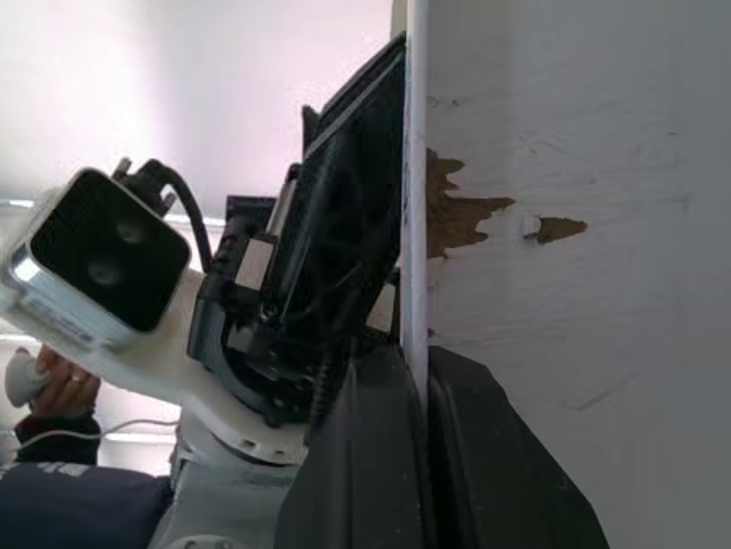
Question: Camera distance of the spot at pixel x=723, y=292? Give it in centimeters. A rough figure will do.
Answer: 13 centimeters

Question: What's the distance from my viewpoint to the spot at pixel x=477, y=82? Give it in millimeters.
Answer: 135 millimeters

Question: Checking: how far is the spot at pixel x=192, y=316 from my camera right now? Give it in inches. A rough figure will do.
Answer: 7 inches

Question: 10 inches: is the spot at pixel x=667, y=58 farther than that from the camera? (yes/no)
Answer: no

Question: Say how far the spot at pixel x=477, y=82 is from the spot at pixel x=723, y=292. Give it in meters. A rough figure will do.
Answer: 0.07 meters

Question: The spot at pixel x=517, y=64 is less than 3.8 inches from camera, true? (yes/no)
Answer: no

